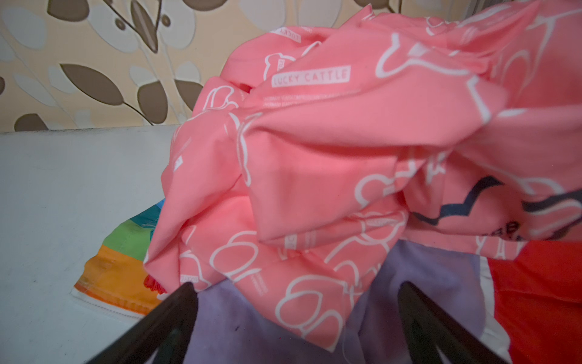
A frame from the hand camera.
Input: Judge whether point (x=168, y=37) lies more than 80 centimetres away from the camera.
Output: No
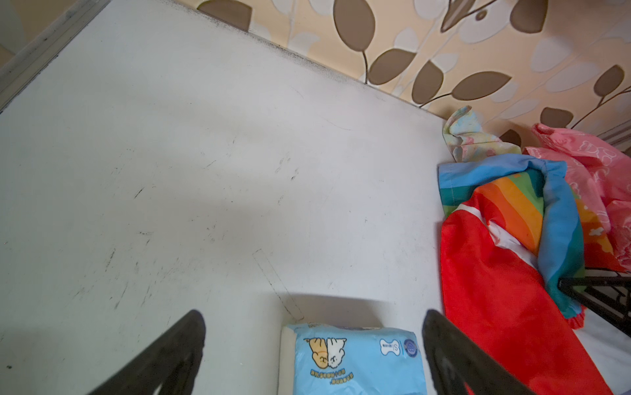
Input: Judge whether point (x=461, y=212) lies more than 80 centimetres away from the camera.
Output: No
